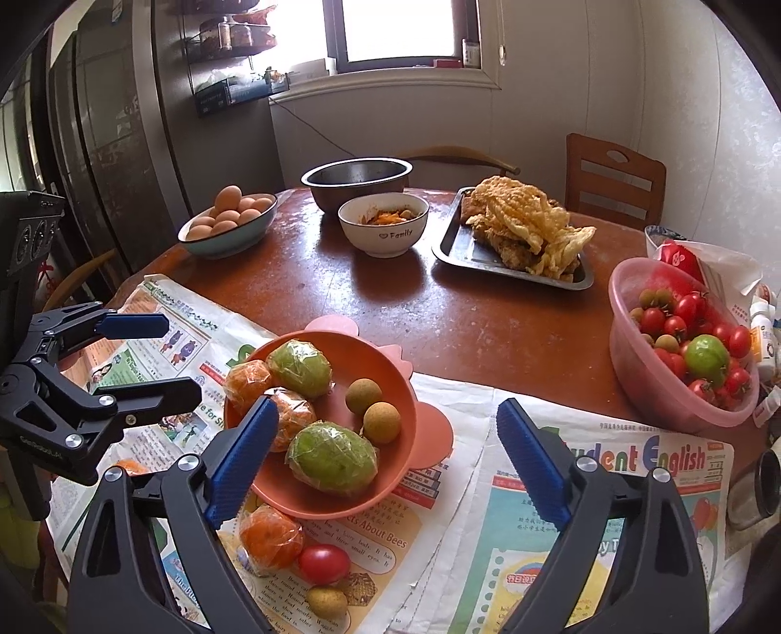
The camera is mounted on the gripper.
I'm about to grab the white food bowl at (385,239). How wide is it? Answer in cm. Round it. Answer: around 10 centimetres
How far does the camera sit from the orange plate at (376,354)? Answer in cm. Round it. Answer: around 23 centimetres
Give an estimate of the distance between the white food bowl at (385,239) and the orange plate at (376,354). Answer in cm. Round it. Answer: around 16 centimetres
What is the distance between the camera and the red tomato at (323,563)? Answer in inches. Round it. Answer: around 5 inches
